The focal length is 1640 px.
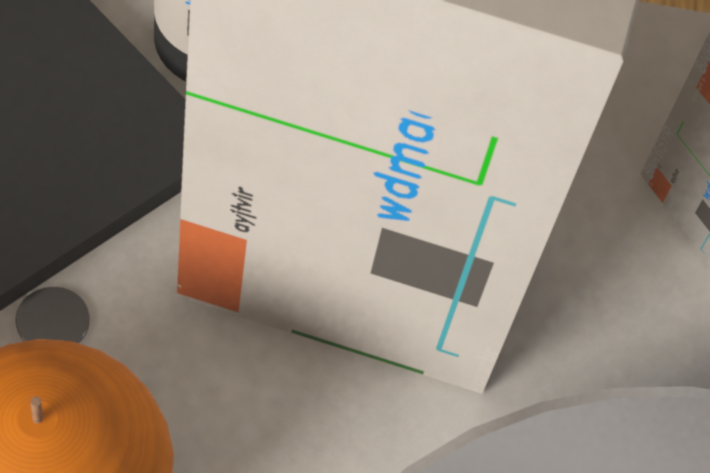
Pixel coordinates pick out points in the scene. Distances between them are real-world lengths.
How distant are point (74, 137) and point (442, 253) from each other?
0.138 metres

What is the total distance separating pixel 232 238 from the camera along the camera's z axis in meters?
0.451

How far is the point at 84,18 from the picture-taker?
52.7cm

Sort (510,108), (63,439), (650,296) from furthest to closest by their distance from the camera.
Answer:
1. (650,296)
2. (63,439)
3. (510,108)

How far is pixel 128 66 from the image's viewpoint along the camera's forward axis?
20.46 inches

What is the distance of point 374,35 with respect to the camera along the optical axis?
361 millimetres

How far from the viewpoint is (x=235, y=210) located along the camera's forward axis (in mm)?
438

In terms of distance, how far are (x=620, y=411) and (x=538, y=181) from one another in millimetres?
85

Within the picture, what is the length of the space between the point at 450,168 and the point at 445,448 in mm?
78

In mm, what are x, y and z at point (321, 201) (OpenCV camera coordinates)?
(-9, -9, 423)

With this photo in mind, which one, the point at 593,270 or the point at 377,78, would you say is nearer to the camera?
the point at 377,78

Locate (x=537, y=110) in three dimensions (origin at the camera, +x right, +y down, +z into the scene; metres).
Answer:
(0.041, -0.028, 0.366)

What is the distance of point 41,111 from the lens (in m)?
0.507

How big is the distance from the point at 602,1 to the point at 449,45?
0.112 ft

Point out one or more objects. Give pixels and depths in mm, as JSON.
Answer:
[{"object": "coin", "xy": [52, 315], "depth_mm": 479}]

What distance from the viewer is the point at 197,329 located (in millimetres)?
485

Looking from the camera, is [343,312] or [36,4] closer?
[343,312]

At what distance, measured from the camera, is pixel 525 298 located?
50.3 centimetres
